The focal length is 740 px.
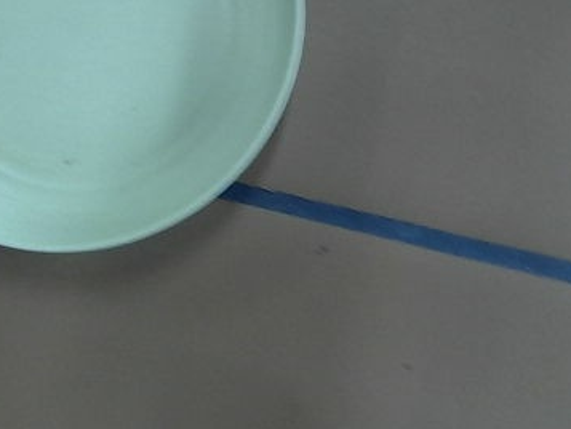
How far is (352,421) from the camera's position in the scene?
35.9cm

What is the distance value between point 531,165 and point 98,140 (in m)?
0.213

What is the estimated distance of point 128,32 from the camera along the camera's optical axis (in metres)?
0.368

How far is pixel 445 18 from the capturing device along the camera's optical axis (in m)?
0.367

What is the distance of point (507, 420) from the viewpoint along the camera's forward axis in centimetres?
35.5

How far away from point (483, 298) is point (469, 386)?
0.136 ft

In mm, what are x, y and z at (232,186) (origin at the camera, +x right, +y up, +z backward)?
(-26, 14, -367)

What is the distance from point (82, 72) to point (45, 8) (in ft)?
0.132

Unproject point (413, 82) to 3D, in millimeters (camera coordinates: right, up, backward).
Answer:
(64, 66, -366)

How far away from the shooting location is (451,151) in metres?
0.364

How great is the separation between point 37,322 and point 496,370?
0.222 meters

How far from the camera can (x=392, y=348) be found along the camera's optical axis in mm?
360

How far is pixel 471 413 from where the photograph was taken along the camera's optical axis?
1.169 feet

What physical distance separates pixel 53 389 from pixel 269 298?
114mm

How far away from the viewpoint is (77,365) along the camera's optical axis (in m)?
0.366

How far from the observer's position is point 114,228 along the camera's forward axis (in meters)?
0.344

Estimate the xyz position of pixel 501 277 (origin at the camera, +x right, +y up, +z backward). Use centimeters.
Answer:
(10.3, -3.0, -35.9)

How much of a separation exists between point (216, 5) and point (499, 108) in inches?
5.88
